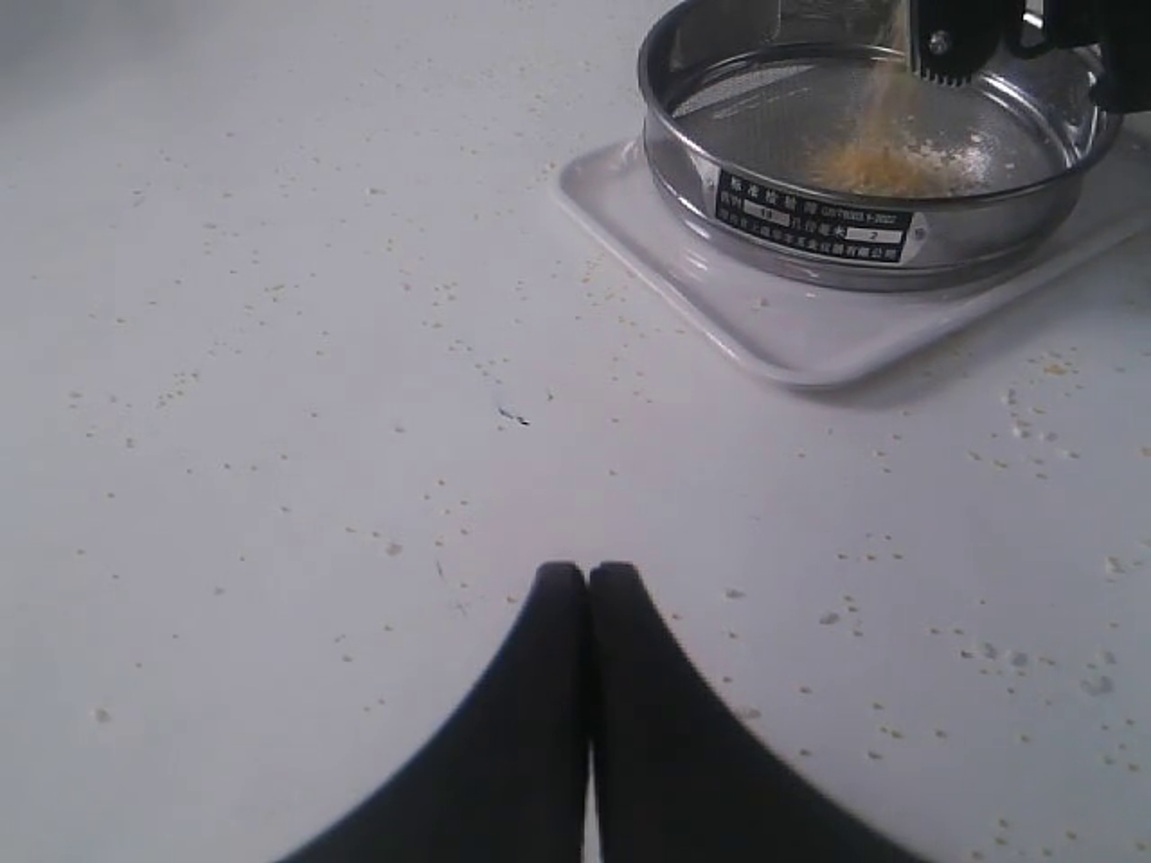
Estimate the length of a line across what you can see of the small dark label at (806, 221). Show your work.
Physical span ~ 7.4 cm
Endpoints: (716, 201), (905, 243)
Span in the image = sqrt((905 - 716)**2 + (243 - 201)**2) = 194 px
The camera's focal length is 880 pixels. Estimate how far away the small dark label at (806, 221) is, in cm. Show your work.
Depth = focal length * physical span / span in the image = 880 * 7.4 / 194 = 33.6 cm
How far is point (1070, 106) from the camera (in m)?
0.391
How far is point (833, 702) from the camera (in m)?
0.234
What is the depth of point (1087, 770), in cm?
21.9
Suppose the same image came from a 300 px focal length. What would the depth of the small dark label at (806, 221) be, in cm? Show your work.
Depth = focal length * physical span / span in the image = 300 * 7.4 / 194 = 11.4 cm
